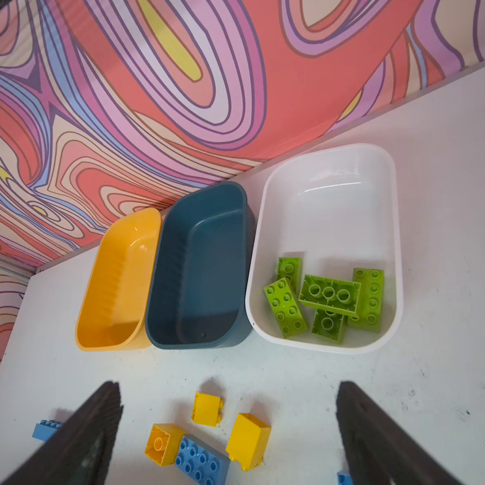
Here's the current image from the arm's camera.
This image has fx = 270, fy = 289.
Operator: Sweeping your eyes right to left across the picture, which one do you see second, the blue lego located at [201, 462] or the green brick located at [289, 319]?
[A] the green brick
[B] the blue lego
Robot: B
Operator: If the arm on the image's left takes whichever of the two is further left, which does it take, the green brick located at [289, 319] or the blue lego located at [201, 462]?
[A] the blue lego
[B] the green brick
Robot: A
